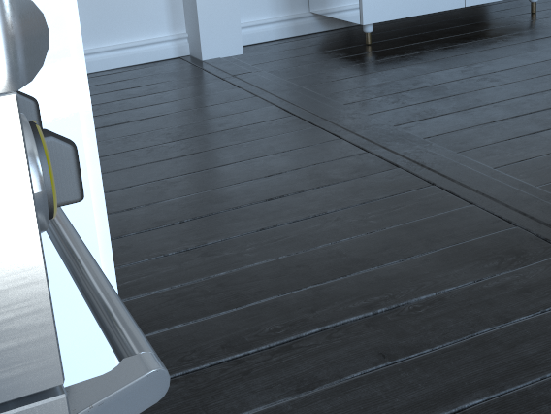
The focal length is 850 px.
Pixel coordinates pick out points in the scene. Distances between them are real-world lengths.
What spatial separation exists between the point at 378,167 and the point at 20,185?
2.32 m

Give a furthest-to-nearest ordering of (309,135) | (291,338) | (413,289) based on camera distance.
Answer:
1. (309,135)
2. (413,289)
3. (291,338)

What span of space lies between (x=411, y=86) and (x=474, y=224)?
134cm

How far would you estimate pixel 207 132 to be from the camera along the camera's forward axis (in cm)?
309

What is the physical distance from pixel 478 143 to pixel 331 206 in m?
0.66

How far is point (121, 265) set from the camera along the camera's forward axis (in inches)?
84.1

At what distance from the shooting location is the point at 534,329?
1.75 metres

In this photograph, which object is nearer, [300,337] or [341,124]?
[300,337]

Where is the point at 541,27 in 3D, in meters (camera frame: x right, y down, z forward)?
(1.33, -0.90, 4.28)

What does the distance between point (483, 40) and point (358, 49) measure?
23.5 inches

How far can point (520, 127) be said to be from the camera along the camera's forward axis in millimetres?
2887

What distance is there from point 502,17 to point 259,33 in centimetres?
131

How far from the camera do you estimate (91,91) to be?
3.78 m

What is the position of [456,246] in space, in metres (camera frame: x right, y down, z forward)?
(0.43, 0.09, 2.11)

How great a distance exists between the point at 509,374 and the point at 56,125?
0.98 metres

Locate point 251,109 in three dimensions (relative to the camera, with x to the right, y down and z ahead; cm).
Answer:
(-9, -38, 333)

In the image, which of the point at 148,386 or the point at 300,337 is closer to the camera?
the point at 148,386

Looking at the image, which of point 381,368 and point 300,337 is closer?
point 381,368

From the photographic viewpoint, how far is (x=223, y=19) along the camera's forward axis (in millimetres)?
4149

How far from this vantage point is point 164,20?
4.22m

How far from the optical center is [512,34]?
4.19 metres

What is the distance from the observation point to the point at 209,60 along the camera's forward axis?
416 centimetres

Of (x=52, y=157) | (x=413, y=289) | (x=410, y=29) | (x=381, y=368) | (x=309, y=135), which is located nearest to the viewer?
(x=52, y=157)
